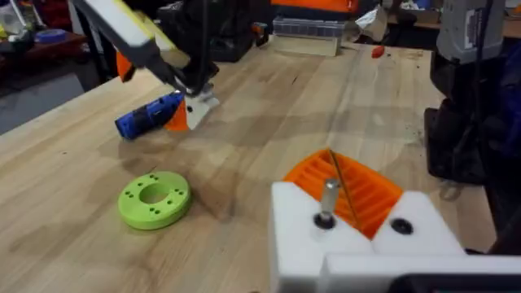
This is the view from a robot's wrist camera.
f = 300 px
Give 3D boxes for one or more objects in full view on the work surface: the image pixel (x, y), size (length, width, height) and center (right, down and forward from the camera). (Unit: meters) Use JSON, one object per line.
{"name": "green plastic ring", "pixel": [137, 214], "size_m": [0.083, 0.082, 0.021], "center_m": [-0.133, 0.071, 0.375]}

